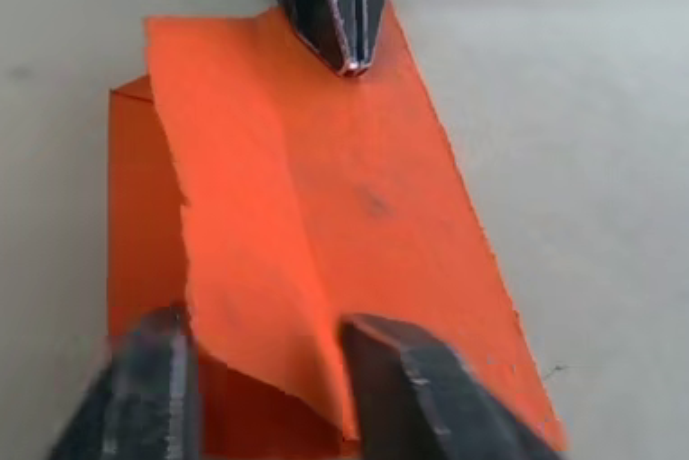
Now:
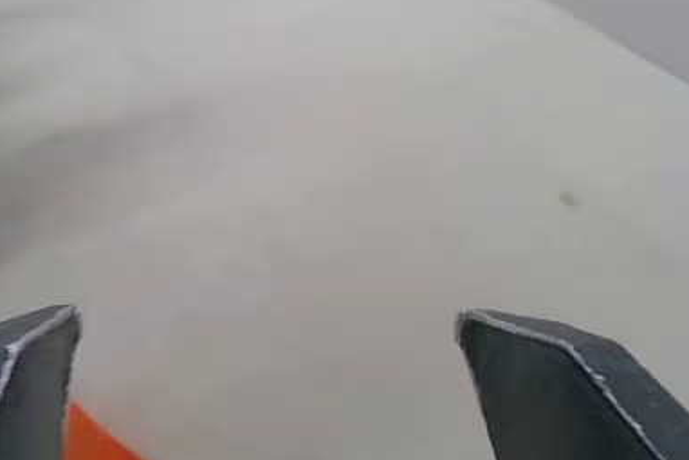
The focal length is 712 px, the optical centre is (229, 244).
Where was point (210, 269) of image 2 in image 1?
[545, 98]
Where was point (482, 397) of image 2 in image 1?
on the gripper
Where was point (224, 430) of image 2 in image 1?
[592, 243]
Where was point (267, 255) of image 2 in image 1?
[603, 106]
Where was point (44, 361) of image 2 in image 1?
on the gripper
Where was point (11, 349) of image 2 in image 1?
on the gripper
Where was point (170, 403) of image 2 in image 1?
[528, 202]
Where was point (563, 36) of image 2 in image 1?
out of view
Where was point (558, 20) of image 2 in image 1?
out of view
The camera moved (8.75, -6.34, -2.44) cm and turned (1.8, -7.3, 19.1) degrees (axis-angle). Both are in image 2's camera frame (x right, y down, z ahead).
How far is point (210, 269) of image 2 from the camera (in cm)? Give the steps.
Same point in image 1: (545, 98)
Lens distortion: small
Without the rotation = (545, 98) rotated by (-1.8, 7.3, -19.1) degrees = (589, -3)
Parallax in x = 589 - 210 = 379 px
Pixels from centre = 589 - 229 = 360 px
Depth = (focal length * move right - pixels from centre * move ahead) / parallax = (712 * 8.75 - 360 * (-2.44)) / 379 = (6230 - (-878.4)) / 379 = 7108.4 / 379 = 18.8 cm
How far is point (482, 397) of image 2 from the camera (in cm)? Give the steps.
Same point in image 1: it moves with the camera, so can't triangulate
Depth: about 10.2 cm
